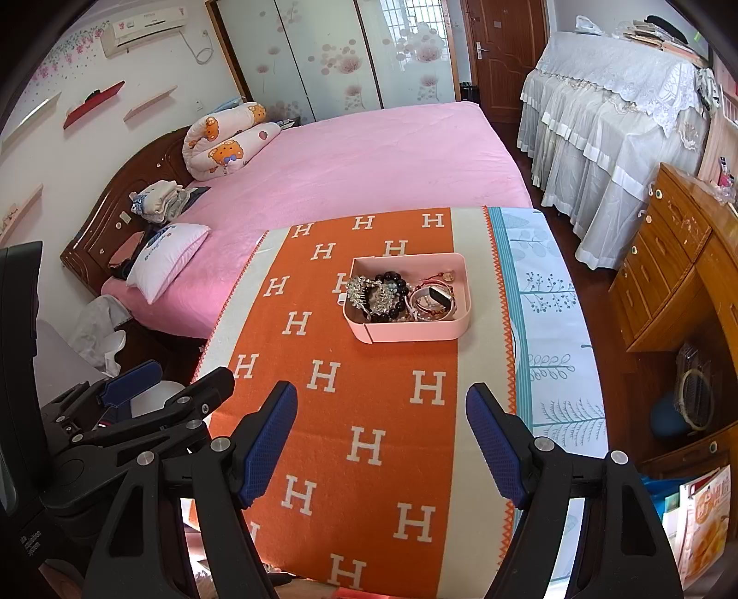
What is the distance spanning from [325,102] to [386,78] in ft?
2.151

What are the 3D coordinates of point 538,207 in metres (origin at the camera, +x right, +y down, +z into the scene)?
(0.994, -0.696, 1.507)

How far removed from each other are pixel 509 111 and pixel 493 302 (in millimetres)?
3357

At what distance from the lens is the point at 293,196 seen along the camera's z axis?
1045mm

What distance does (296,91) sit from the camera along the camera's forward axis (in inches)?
81.67

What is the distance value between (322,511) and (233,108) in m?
2.404

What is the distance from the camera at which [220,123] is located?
4.320 feet

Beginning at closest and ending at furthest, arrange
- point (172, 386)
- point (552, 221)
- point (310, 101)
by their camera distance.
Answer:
point (172, 386) → point (552, 221) → point (310, 101)

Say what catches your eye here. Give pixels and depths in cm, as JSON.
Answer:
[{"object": "pink tray", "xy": [415, 332], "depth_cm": 39.7}, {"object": "orange cloth", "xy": [369, 415], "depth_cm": 36.1}]

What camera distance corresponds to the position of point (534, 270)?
445mm

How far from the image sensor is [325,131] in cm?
156.2

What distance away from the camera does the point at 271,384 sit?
0.416 metres

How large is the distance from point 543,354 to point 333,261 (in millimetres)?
413

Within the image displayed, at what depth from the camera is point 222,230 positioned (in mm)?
1031

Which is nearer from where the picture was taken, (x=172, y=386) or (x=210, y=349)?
(x=210, y=349)

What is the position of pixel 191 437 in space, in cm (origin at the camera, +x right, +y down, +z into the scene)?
(-7.4, 4.7, 8.5)

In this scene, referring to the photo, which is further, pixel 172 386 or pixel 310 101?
pixel 310 101

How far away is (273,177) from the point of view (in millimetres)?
1238
